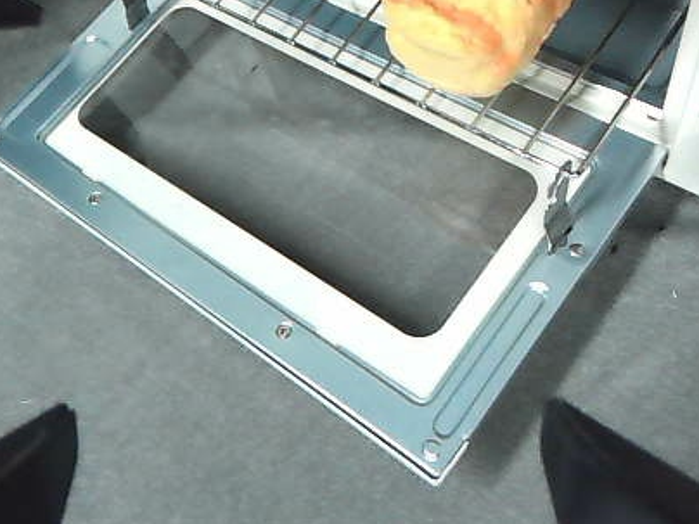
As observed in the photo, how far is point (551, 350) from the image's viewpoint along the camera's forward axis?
13.64 inches

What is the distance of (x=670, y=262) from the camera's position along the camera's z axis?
0.353 m

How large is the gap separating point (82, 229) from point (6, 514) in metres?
0.347

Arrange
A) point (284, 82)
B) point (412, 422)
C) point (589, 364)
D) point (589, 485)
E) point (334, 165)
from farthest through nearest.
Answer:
point (284, 82) > point (334, 165) > point (589, 364) > point (412, 422) > point (589, 485)

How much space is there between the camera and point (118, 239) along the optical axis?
37.8cm

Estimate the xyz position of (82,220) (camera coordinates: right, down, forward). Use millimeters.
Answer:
(-135, -21, 387)

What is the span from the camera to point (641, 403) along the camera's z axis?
1.080 feet

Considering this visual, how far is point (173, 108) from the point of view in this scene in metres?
0.450

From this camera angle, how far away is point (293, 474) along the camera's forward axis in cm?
34.3

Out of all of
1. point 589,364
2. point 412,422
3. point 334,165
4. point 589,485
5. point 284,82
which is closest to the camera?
point 589,485

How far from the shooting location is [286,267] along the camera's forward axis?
14.02 inches

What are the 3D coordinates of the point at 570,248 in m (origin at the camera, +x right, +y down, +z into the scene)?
(0.092, -0.006, 0.331)

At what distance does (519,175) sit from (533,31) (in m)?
0.108

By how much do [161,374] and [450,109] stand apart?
18.9cm

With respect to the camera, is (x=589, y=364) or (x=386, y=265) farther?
(x=386, y=265)

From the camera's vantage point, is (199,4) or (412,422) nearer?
(412,422)

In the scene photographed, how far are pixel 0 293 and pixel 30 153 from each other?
7.8 cm

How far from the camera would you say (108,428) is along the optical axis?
1.208ft

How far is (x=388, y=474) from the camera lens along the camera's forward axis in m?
0.335

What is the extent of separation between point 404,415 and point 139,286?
0.166 m

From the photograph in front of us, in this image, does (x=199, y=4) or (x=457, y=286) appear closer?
(x=457, y=286)

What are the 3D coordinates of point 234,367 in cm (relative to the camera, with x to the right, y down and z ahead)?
(-5.5, 5.0, 37.1)

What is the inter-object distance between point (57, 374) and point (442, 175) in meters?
0.217
